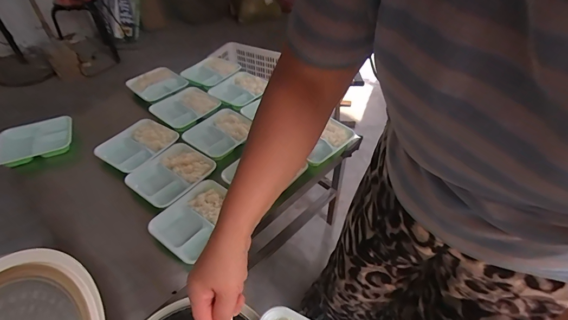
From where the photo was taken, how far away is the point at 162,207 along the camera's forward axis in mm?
863

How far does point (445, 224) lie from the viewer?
36.3cm

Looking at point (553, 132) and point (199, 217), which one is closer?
point (553, 132)

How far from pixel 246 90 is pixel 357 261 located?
2.841 feet

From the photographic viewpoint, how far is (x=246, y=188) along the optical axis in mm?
374

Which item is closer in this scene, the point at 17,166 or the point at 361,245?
the point at 361,245

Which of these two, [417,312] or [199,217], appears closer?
[417,312]

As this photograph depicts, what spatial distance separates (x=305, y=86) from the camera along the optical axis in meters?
0.384

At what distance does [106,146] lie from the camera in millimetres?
1008

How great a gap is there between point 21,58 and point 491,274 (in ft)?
9.192

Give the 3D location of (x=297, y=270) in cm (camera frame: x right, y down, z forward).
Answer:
(6.0, 47.5, 136.7)

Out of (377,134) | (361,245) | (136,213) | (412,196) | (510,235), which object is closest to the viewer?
(510,235)

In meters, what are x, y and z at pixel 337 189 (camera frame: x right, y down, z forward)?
(0.219, 0.119, 1.303)

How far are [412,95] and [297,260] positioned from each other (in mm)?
1229

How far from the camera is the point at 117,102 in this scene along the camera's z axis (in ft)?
4.265

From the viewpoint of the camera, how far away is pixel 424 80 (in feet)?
0.839

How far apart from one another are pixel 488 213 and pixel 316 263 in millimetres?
1118

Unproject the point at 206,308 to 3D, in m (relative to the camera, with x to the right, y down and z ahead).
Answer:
(-0.089, 0.169, 0.361)

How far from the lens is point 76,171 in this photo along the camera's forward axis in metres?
0.898

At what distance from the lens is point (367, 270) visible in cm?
62.4

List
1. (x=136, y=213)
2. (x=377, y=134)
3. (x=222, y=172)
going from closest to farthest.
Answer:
(x=136, y=213) < (x=222, y=172) < (x=377, y=134)

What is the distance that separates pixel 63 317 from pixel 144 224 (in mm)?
403

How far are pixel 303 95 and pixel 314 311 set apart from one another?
0.855 meters
